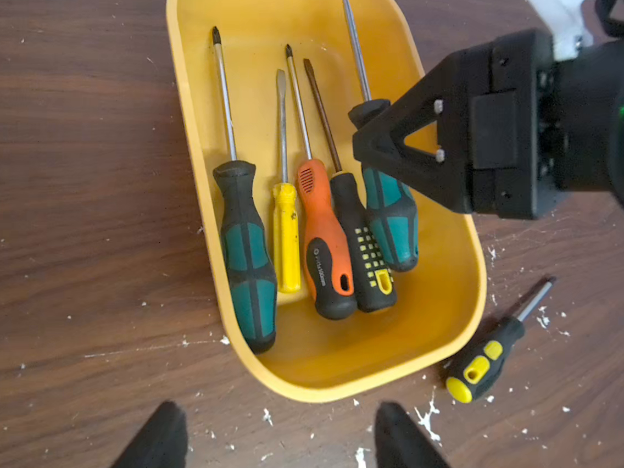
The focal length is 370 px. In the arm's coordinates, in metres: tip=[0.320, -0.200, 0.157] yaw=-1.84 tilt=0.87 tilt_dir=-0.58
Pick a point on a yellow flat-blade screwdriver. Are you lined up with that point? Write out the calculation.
Yellow flat-blade screwdriver: at (287, 235)
Where the gripper would land, going straight down: (194, 367)
Gap right in the image ≈ 0.051 m
Gap up in the image ≈ 0.074 m
Image right, in the arm's axes = (cos(yaw), sin(yaw)) = (cos(-1.84), sin(-1.84)) = (-0.266, -0.964)
Image up, in the arm's axes = (-sin(yaw), cos(yaw)) = (0.964, -0.266)
Move = gap right × image right + gap up × image up = 0.051 × (-0.266, -0.964) + 0.074 × (0.964, -0.266) = (0.058, -0.069) m
New position = tip + move = (0.320, -0.200) + (0.058, -0.069) = (0.378, -0.269) m
Length of the move = √(0.058² + (-0.069)²) = 0.090 m
Lined up (within 0.02 m)? 0.090 ≥ 0.02, so no
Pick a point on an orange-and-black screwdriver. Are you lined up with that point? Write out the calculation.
Orange-and-black screwdriver: at (323, 241)
Where the gripper would land, going straight down: (194, 367)
Gap right in the image ≈ 0.072 m
Gap up in the image ≈ 0.070 m
Image right, in the arm's axes = (cos(yaw), sin(yaw)) = (cos(-1.84), sin(-1.84)) = (-0.266, -0.964)
Image up, in the arm's axes = (-sin(yaw), cos(yaw)) = (0.964, -0.266)
Move = gap right × image right + gap up × image up = 0.072 × (-0.266, -0.964) + 0.070 × (0.964, -0.266) = (0.048, -0.088) m
New position = tip + move = (0.320, -0.200) + (0.048, -0.088) = (0.368, -0.288) m
Length of the move = √(0.048² + (-0.088)²) = 0.100 m
Lined up (within 0.02 m)? 0.100 ≥ 0.02, so no
